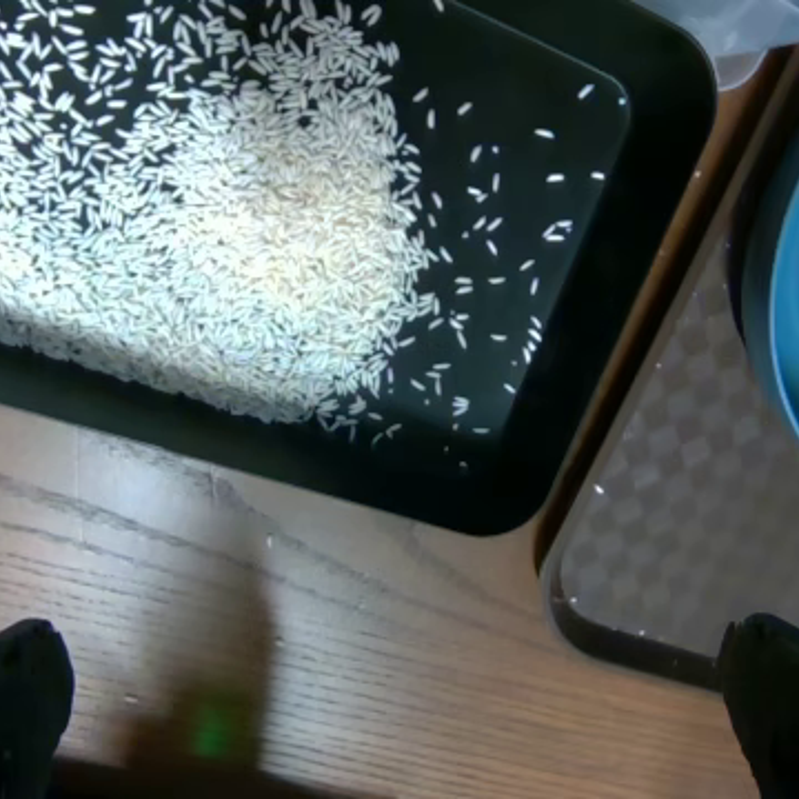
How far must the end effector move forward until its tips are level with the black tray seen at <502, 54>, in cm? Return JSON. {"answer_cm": 21.7}
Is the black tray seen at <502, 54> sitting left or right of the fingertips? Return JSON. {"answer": "right"}
